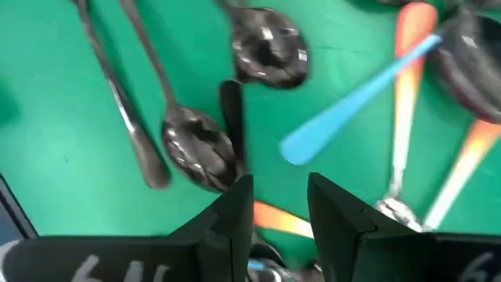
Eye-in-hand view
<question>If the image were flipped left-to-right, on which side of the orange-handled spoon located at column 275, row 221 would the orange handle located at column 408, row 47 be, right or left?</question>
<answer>left</answer>
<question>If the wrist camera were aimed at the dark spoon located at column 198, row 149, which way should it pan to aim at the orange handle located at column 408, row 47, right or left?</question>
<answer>right</answer>
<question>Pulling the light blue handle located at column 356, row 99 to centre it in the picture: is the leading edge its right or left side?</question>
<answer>left</answer>
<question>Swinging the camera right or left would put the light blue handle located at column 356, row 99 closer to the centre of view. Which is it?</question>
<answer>right</answer>
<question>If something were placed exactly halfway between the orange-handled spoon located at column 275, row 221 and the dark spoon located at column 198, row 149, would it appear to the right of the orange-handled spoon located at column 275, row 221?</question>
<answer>no</answer>
